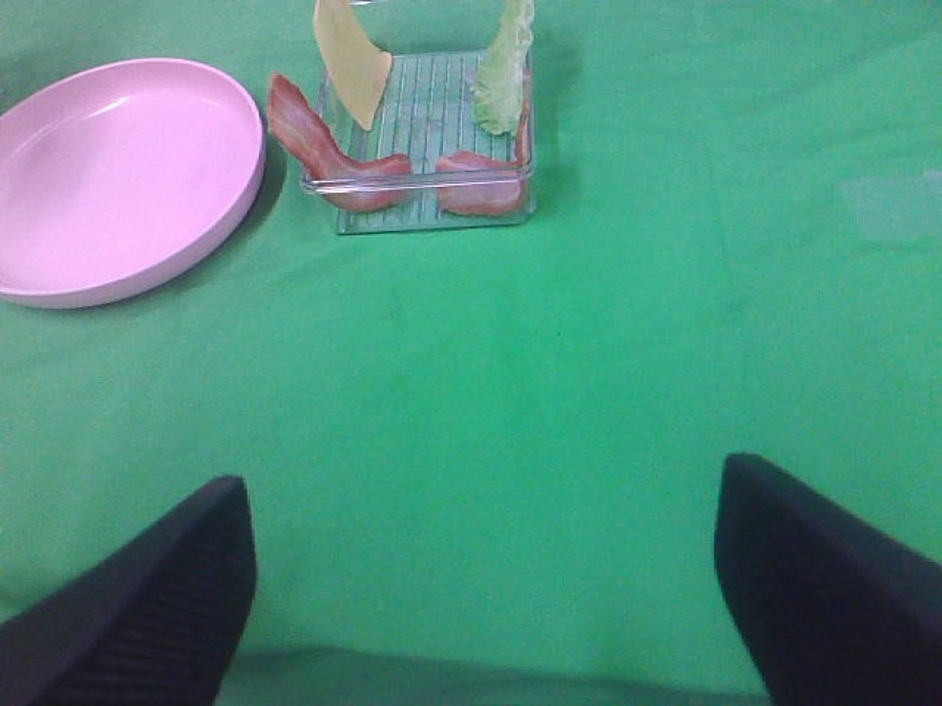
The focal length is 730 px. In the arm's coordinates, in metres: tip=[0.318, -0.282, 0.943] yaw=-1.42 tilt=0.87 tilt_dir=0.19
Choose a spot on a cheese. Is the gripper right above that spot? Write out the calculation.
Cheese: at (358, 65)
Where the gripper would land: (484, 650)
Gap right in the image ≈ -0.079 m
Gap up in the image ≈ 0.364 m
Image right, in the arm's axes = (cos(yaw), sin(yaw)) = (cos(-1.42), sin(-1.42)) = (0.150, -0.989)
Image up, in the arm's axes = (-sin(yaw), cos(yaw)) = (0.989, 0.150)
Move = gap right · image right + gap up · image up = -0.079 · (0.150, -0.989) + 0.364 · (0.989, 0.150) = (0.348, 0.133) m
Target = tip + move = (0.318, -0.282) + (0.348, 0.133) = (0.666, -0.149) m
Distance to move = √(0.348² + 0.133²) = 0.373 m
Lined up (within 0.02 m)? 0.373 ≥ 0.02, so no
